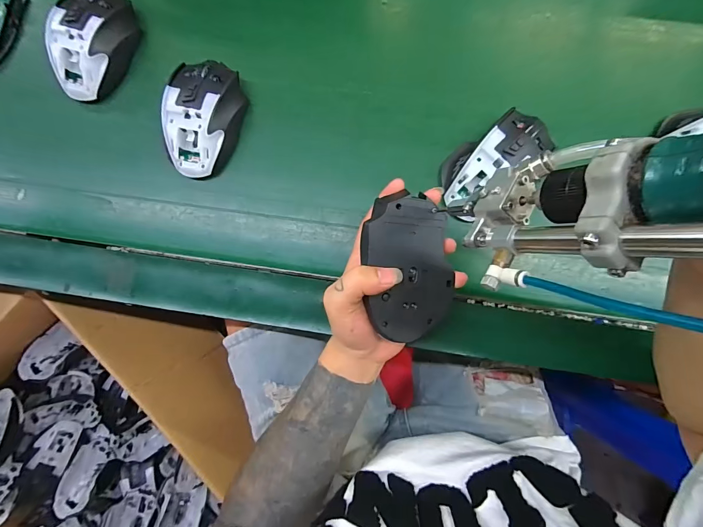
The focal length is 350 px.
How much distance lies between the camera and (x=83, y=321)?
0.493 meters

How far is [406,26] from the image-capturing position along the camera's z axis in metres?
0.584

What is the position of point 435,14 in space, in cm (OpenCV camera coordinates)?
(13.7, -40.5, 57.4)

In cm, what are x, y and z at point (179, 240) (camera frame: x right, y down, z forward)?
(-18.4, -2.4, 37.9)

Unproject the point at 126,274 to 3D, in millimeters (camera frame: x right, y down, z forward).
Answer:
(-227, 11, 356)

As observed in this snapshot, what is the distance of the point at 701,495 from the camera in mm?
231

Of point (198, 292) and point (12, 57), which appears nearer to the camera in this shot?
point (198, 292)

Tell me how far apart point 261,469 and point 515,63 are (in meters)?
0.686

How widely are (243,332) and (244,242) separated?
11.8cm

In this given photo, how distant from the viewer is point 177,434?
0.506 metres

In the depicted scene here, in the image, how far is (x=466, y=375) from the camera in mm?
472

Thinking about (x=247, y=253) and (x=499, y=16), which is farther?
(x=499, y=16)

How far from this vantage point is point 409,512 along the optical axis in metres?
0.303

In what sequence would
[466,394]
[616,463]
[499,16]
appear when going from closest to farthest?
[466,394] < [499,16] < [616,463]

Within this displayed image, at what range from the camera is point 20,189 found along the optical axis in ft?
1.230

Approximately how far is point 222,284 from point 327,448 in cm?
18.3

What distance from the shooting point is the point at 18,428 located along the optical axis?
0.557 metres

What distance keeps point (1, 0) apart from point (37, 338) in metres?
0.472

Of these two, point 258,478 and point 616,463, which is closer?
point 258,478

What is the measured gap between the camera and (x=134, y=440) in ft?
1.931

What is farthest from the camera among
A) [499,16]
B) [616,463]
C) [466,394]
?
[616,463]

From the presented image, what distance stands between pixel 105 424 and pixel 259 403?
0.380 m

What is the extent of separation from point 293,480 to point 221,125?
13.31 inches
